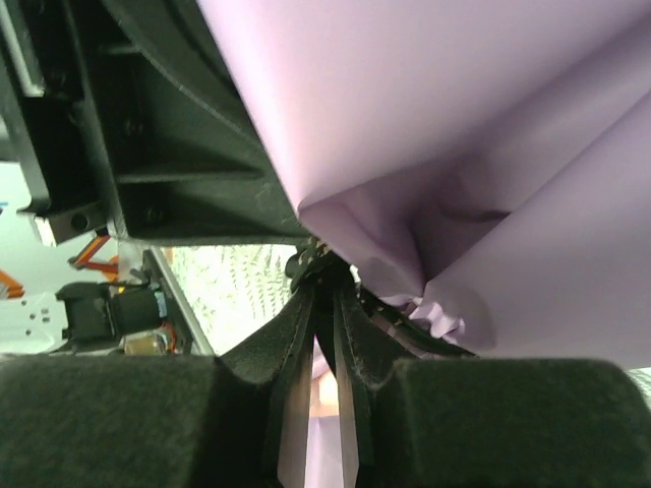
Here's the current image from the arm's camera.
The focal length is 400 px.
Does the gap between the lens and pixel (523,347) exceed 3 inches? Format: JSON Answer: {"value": true}
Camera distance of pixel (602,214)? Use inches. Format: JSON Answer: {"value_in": 5.5}
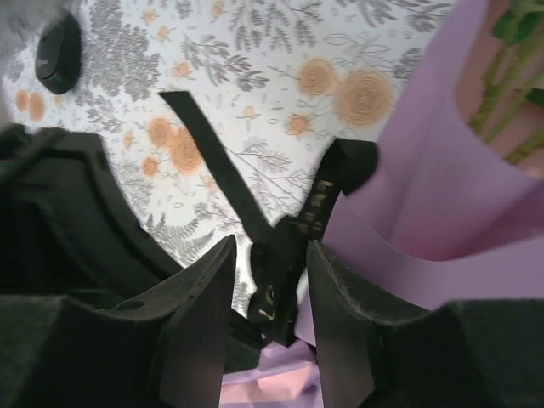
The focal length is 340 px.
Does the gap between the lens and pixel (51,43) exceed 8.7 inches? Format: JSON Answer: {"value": true}
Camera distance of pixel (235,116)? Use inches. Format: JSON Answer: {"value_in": 11.7}
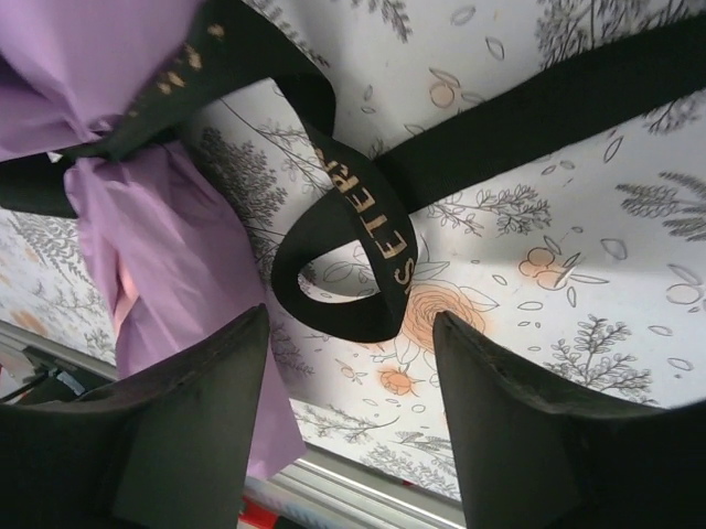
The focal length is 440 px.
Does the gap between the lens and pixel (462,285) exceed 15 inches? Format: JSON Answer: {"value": false}
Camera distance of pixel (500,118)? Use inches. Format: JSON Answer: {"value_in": 4.9}
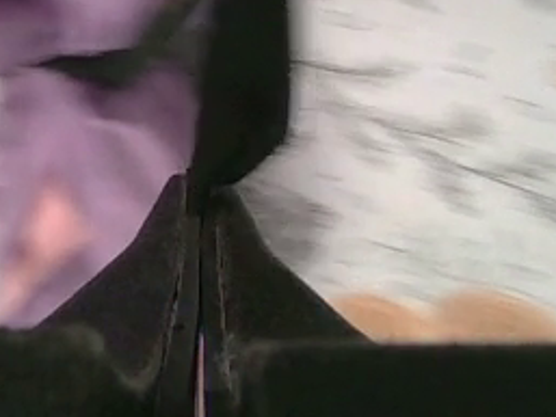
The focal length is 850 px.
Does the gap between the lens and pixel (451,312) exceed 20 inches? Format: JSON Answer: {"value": false}
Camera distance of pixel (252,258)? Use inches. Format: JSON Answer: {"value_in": 4.1}
